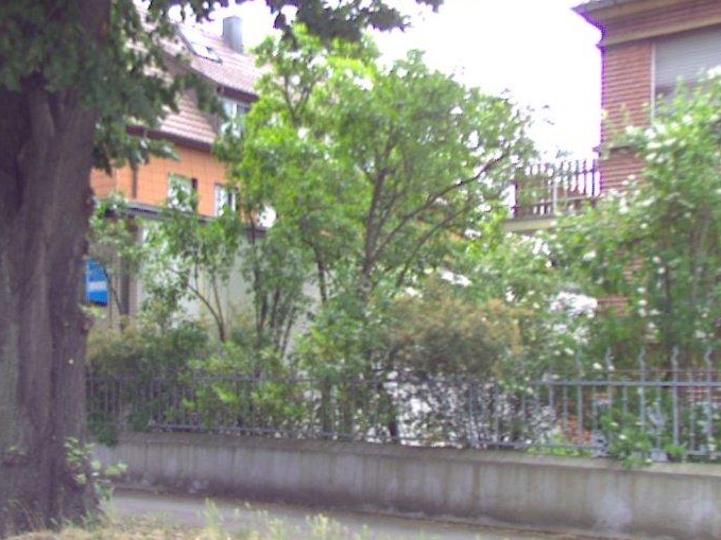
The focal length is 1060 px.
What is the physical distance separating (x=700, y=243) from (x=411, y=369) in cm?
316

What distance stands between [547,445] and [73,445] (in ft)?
15.3

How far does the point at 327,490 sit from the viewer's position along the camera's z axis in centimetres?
1168

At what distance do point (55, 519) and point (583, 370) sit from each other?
5.21 meters

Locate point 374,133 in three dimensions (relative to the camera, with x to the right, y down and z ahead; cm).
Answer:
(13, -152, 1248)

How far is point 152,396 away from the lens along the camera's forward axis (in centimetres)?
1395

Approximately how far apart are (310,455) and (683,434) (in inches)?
158

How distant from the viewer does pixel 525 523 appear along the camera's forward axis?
1036cm

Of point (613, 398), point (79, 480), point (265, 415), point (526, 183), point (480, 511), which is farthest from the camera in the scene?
point (526, 183)

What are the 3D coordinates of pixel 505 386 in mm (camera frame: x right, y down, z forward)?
(1566, 1255, 11803)

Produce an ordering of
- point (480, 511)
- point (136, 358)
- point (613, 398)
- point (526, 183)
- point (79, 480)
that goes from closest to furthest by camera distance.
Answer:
point (79, 480) < point (480, 511) < point (613, 398) < point (136, 358) < point (526, 183)

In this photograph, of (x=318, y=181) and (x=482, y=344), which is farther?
(x=318, y=181)

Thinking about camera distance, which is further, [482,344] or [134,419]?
[134,419]

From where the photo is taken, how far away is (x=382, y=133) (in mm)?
12712

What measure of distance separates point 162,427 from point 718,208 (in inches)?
280

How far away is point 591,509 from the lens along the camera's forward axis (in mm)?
10012

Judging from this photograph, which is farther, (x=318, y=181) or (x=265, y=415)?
(x=318, y=181)

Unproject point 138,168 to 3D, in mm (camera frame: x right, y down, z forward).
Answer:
(-2199, -978, 10394)

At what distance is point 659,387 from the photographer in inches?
436

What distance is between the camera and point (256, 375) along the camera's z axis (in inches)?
589

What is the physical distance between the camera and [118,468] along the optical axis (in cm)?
894

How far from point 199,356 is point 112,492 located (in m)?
4.82

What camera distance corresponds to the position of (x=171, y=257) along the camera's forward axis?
17135mm
